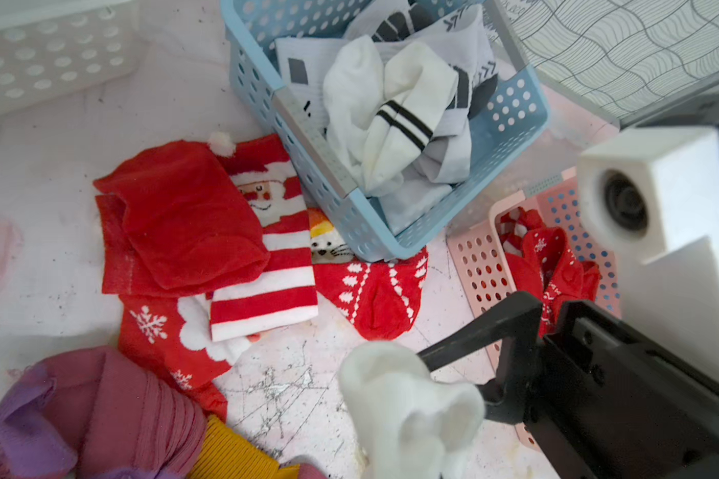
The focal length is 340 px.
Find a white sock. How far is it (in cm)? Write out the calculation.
Location: (419, 76)
Opposite edges: (378, 110), (430, 138)
Size in the image = sqrt((430 - 378)^2 + (138 - 110)^2) = 59 px
True size: about 5.0 cm
Depth = focal length * true size / size in the image = 340 * 5.0 / 59 = 28.8 cm
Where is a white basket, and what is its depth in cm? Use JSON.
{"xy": [24, 42], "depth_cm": 18.2}
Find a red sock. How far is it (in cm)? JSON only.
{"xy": [374, 291], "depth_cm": 33.0}
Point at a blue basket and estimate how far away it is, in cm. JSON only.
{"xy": [269, 10], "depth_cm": 26.0}
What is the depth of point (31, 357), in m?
0.22
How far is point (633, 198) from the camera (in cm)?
10.2
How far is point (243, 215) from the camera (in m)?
0.26
